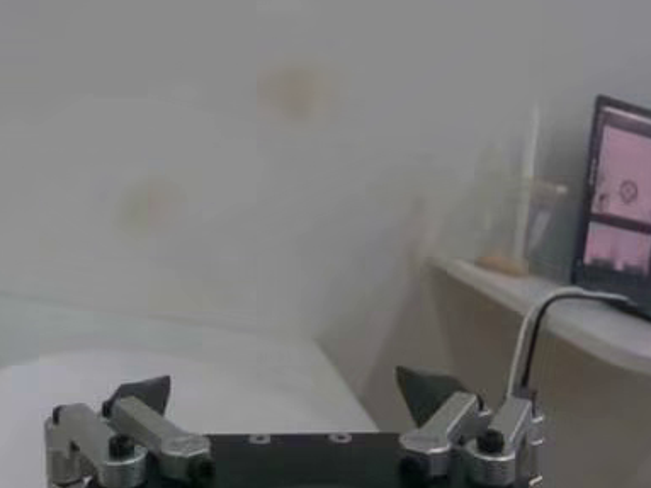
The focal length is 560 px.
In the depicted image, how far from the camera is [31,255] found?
0.650 metres

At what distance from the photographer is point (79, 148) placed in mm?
647

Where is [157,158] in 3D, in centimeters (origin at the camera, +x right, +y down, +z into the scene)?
(-21.0, -10.6, 68.1)

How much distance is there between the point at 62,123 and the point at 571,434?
34.74 inches

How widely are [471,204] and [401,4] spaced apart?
0.963 feet

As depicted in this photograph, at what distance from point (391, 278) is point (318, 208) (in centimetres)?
15.3

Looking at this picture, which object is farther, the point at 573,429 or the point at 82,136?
the point at 573,429

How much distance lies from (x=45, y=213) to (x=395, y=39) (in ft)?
1.639

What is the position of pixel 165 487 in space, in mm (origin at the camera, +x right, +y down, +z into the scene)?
(-42, 64, 143)

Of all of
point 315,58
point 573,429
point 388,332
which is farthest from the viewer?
point 573,429

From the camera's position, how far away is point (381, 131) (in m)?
0.773

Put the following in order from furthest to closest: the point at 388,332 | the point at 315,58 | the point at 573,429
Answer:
the point at 573,429
the point at 388,332
the point at 315,58

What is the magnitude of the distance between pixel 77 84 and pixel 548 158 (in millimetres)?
662

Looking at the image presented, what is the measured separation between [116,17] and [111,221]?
9.56 inches

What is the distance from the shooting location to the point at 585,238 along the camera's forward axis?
0.789 meters

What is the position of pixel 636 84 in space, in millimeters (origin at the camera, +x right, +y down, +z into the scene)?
(458, -237, 889)

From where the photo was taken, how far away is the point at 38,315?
61.9 cm

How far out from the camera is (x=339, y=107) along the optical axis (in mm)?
746

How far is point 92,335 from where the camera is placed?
2.000 ft

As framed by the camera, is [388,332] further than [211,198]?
Yes

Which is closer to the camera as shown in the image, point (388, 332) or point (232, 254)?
point (232, 254)

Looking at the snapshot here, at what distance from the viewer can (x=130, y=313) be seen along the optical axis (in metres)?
0.701

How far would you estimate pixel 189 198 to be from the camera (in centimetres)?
70.3
